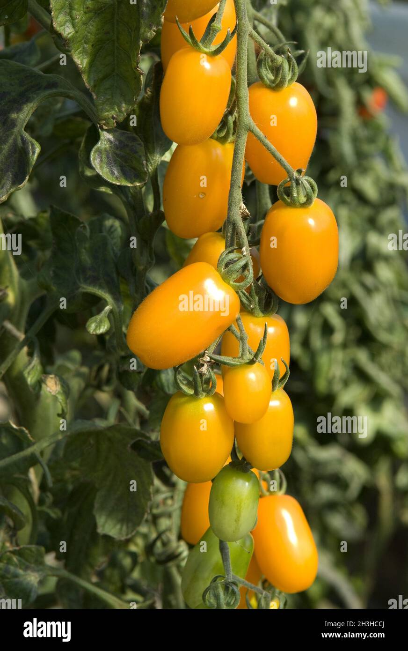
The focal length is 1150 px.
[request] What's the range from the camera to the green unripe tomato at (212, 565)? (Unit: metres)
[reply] 0.438 metres
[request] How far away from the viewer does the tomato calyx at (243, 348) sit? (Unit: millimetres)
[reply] 382 millimetres
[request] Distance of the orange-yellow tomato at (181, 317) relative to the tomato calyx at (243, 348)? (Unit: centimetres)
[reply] 2.4 centimetres
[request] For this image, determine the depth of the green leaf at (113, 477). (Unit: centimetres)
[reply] 48.3 centimetres
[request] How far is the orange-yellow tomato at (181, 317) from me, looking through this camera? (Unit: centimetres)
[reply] 37.5 centimetres
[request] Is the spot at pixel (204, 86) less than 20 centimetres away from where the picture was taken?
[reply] No
